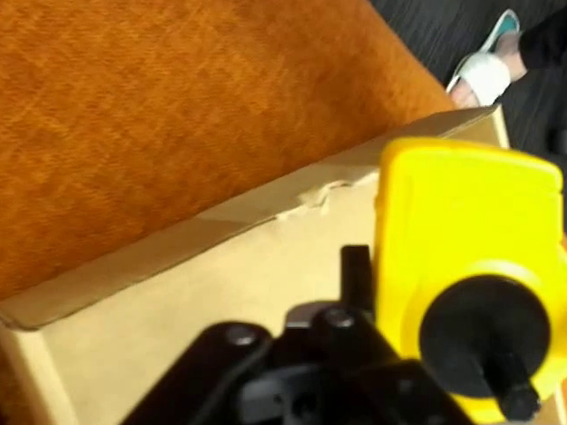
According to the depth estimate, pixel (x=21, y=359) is 214 millimetres from the camera.
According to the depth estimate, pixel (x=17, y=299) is 260 millimetres from the camera.
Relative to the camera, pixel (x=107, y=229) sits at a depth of 289 millimetres.
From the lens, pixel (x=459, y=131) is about 321 millimetres away.
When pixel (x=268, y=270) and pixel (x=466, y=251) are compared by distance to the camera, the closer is pixel (x=466, y=251).
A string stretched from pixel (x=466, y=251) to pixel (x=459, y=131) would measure 198 millimetres.
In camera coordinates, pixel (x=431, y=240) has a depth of 137 millimetres.
